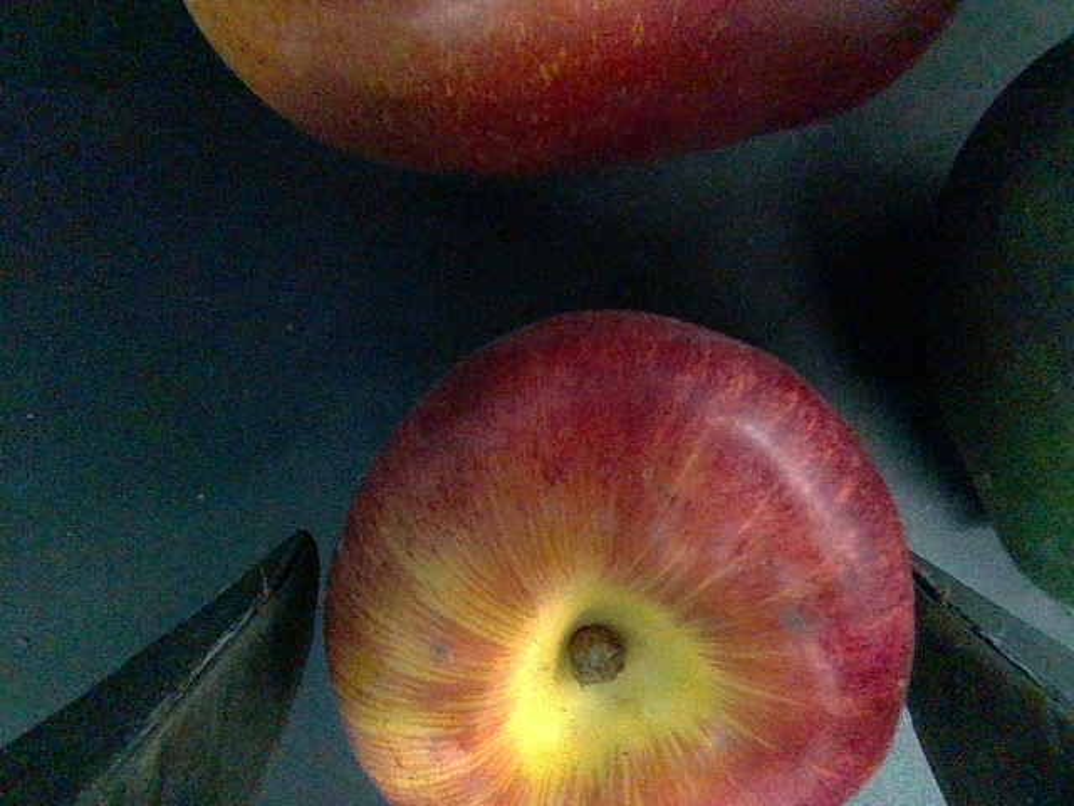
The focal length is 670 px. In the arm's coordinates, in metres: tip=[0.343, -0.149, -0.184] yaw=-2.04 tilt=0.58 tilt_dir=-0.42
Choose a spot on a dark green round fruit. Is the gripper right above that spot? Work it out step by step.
Dark green round fruit: pixel (1024, 336)
Going straight down, the gripper lands at: (589, 560)
Error right in the picture ≈ 0.055 m
Error up in the picture ≈ 0.033 m
Picture right, in the arm's axes = (cos(yaw), sin(yaw)) = (cos(-2.04), sin(-2.04)) = (-0.452, -0.892)
Picture up, in the arm's axes = (-sin(yaw), cos(yaw)) = (0.892, -0.452)
Move = error right × picture right + error up × picture up = 0.055 × (-0.452, -0.892) + 0.033 × (0.892, -0.452) = (0.005, -0.064) m
Goal = tip + move = (0.343, -0.149) + (0.005, -0.064) = (0.348, -0.213) m
Distance to move = √(0.005² + (-0.064)²) = 0.064 m
Lined up (within 0.02 m)? 0.064 ≥ 0.02, so no
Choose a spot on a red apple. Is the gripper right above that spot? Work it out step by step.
Red apple: pixel (673, 486)
Going straight down, the gripper lands at: (589, 560)
Error right in the picture ≈ 0.007 m
Error up in the picture ≈ 0.013 m
Picture right, in the arm's axes = (cos(yaw), sin(yaw)) = (cos(-2.04), sin(-2.04)) = (-0.452, -0.892)
Picture up, in the arm's axes = (-sin(yaw), cos(yaw)) = (0.892, -0.452)
Move = error right × picture right + error up × picture up = 0.007 × (-0.452, -0.892) + 0.013 × (0.892, -0.452) = (0.008, -0.012) m
Goal = tip + move = (0.343, -0.149) + (0.008, -0.012) = (0.351, -0.161) m
Distance to move = √(0.008² + (-0.012)²) = 0.014 m
Lined up (within 0.02 m)? 0.014 < 0.02, so yes
